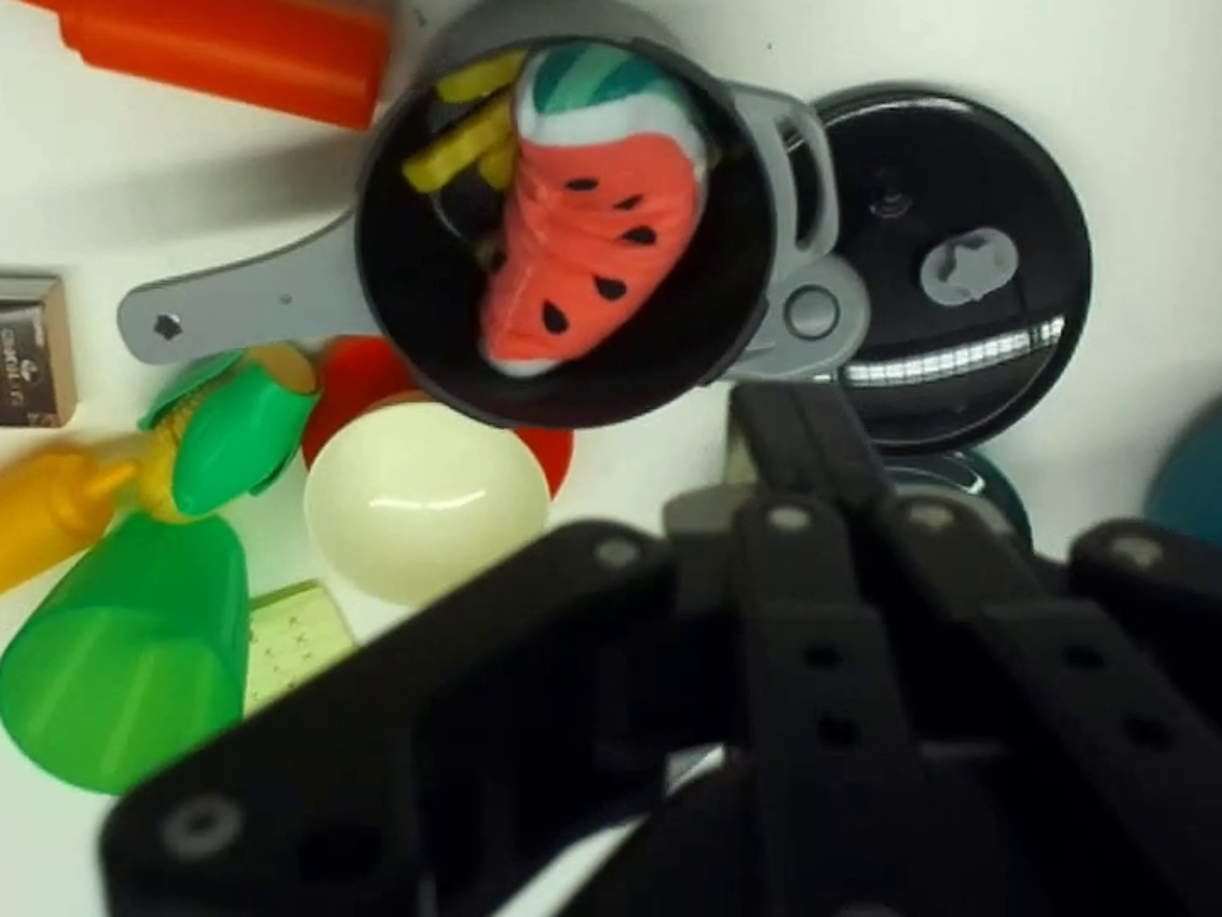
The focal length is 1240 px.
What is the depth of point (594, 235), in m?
0.350
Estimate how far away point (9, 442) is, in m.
0.447
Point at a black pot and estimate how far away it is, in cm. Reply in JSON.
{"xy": [409, 292], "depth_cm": 36.7}
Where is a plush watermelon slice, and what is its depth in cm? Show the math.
Location: (594, 240)
Opposite edges: (506, 202), (696, 230)
Apparent size = √((696 - 506)² + (230 - 202)²) = 192 px
Actual size ≈ 5.5 cm
Distance from the camera = focal length · actual size / apparent size = 1240 · 5.5 / 192 = 35.5 cm
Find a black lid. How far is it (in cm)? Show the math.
Location: (971, 170)
Opposite edges: (949, 94), (969, 443)
Apparent size = √((969 - 949)² + (443 - 94)²) = 350 px
Actual size ≈ 11.4 cm
Distance from the camera = focal length · actual size / apparent size = 1240 · 11.4 / 350 = 40.4 cm
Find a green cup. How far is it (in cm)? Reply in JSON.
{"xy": [129, 664], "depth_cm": 44.4}
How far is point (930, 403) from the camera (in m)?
0.410
